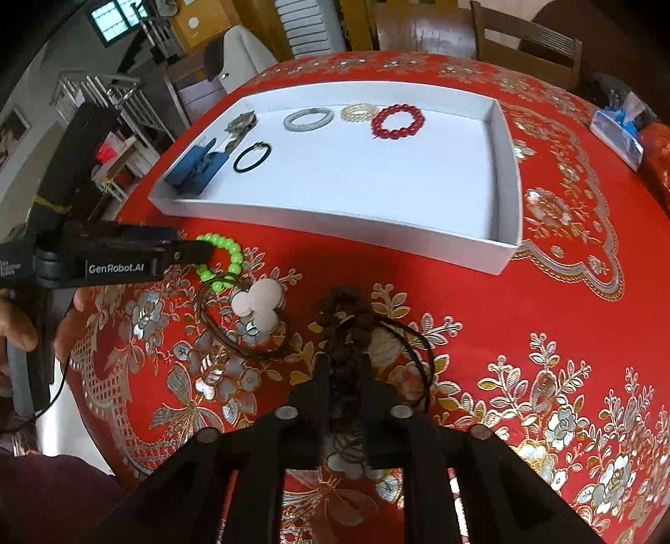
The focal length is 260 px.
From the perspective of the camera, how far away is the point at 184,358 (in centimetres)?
16.4

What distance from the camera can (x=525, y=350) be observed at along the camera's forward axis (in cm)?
12.0

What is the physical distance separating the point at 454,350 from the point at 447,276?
4.6 centimetres

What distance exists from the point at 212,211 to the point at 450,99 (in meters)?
0.270

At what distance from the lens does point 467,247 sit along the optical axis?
0.417ft

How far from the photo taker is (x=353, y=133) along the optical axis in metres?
0.221

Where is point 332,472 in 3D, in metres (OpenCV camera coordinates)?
(-0.003, 0.096, 0.118)

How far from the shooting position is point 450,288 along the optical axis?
0.476 ft

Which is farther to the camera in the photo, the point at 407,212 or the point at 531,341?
the point at 407,212

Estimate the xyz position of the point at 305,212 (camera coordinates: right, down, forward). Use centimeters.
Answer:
(-2.0, -5.3, 15.5)

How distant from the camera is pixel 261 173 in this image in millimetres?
223

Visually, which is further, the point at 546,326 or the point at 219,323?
the point at 219,323

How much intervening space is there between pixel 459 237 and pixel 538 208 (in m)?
0.110

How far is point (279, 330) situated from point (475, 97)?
297mm

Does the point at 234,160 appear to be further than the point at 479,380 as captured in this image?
Yes

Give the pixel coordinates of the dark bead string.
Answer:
[341,317]

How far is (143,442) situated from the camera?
0.466ft

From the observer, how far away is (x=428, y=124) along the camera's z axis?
0.210m
